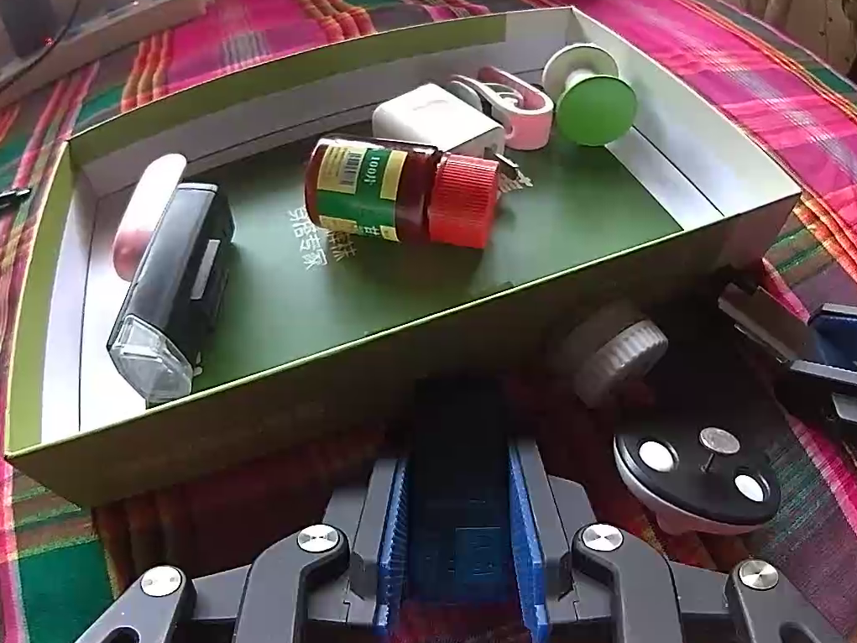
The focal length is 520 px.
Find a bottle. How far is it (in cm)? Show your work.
Pixel: (399, 191)
Edge pixels: (305, 183), (496, 201)
Apparent span = √((496 − 305)² + (201 − 183)²) = 192 px
Physical span ≈ 5.7 cm
Distance from the camera = focal length × physical span / apparent span = 520 × 5.7 / 192 = 15.4 cm
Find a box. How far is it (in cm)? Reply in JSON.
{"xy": [329, 328], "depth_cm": 14.8}
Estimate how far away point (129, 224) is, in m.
0.144
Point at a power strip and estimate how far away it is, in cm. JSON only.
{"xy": [166, 6], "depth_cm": 30.8}
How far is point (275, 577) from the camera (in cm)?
6.8
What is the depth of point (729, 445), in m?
0.100
